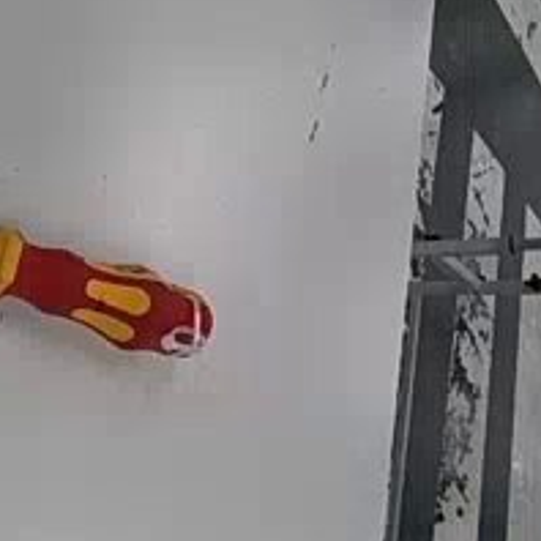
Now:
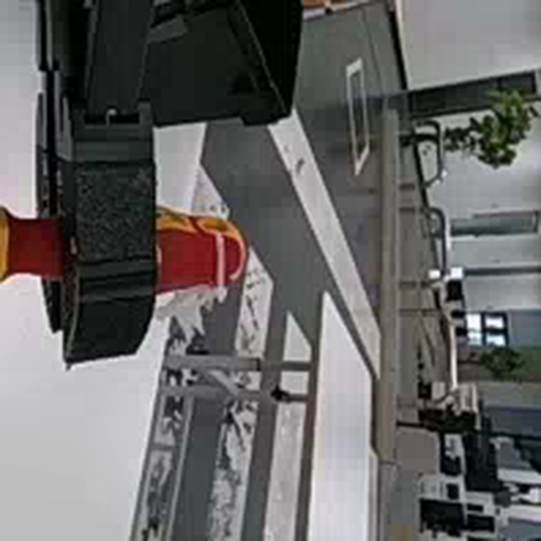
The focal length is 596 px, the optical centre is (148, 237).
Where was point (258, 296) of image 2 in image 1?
[487, 187]
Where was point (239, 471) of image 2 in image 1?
[477, 383]
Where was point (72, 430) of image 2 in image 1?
[312, 253]
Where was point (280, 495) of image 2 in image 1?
[528, 412]
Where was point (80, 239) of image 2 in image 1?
out of view
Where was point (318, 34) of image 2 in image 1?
out of view
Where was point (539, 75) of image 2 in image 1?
out of view
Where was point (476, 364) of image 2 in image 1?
out of view
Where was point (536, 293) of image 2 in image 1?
out of view
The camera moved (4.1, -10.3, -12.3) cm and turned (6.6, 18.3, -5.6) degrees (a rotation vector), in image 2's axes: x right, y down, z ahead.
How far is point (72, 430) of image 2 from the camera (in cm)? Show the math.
Same point in image 1: (312, 253)
Lens distortion: small
Corrected for the turn = (312, 253) rotated by (-6.6, -18.3, 5.6) degrees = (113, 327)
Parallax in y = 327 − 430 = -103 px
Pixels from centre = 327 − 237 = 90 px
Depth = (focal length × move down − pixels from centre × move ahead) ÷ parallax = (596 × (-10.3) − 90 × (-12.3)) ÷ (-103) = (-6138.8 − (-1107)) ÷ (-103) = -5031.8 ÷ (-103) = 48.9 cm
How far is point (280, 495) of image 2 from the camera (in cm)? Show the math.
Same point in image 1: (528, 412)
Lens distortion: small
Corrected for the turn = (528, 412) rotated by (-6.6, -18.3, 5.6) degrees = (289, 486)
Parallax in x = 289 − 280 = 9 px, too small to triangulate
Estimated depth ≈ 323.1 cm
